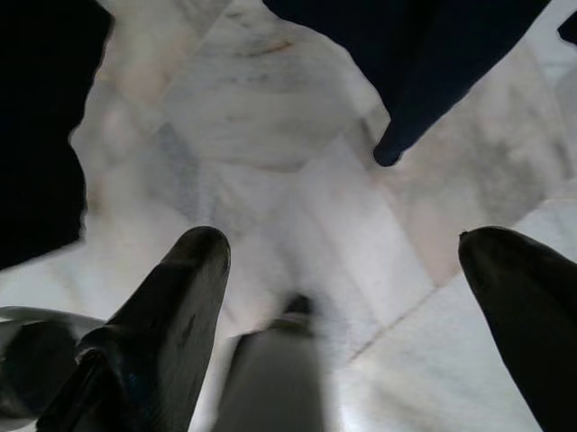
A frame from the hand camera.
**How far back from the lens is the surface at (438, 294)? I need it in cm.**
60.1

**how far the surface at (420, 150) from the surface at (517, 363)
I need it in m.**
0.589

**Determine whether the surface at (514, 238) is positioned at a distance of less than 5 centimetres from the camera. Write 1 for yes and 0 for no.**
0

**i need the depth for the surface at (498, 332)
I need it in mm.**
86

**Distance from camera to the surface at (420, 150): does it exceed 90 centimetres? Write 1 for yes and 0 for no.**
0

